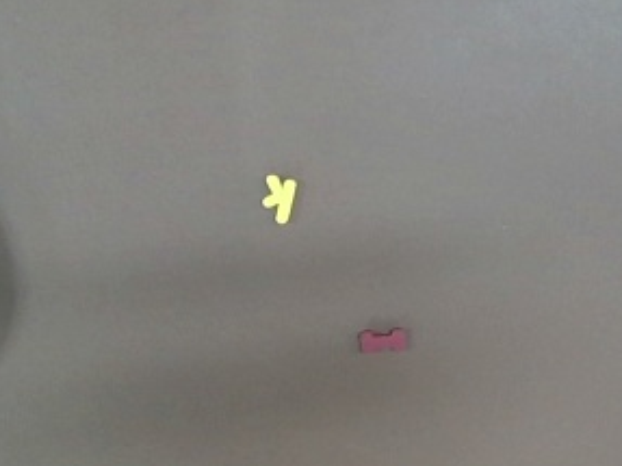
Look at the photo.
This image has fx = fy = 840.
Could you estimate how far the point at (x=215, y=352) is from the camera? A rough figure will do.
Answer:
66 cm.
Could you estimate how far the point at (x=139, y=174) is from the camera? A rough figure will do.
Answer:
65 cm.
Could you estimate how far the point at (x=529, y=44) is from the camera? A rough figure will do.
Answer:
59 cm.
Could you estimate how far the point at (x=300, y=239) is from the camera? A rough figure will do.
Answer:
64 cm.
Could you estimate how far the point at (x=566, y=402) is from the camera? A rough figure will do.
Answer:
63 cm.
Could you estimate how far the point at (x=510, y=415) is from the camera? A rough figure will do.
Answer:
63 cm.
